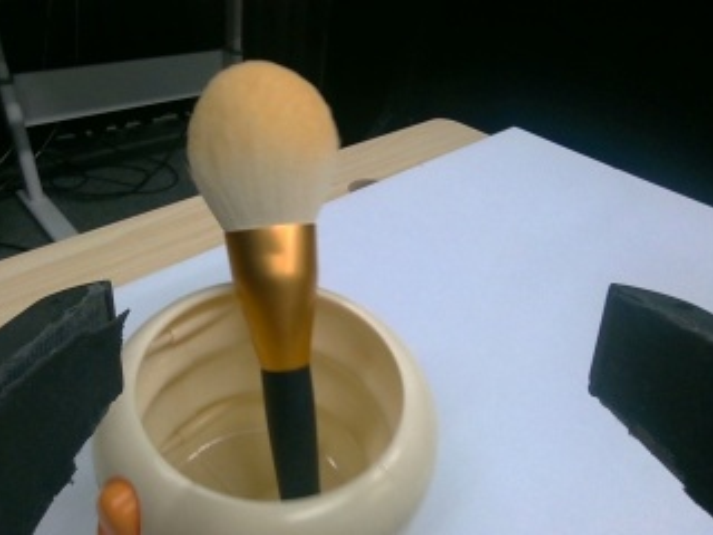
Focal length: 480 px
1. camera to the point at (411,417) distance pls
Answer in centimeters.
Its depth is about 14.1 centimeters.
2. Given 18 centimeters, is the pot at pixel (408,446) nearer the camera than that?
Yes
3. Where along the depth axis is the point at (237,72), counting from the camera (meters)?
Estimated at 0.143 meters.
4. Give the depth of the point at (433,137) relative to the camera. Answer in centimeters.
Around 61.1 centimeters.
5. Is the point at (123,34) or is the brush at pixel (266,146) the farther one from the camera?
The point at (123,34).
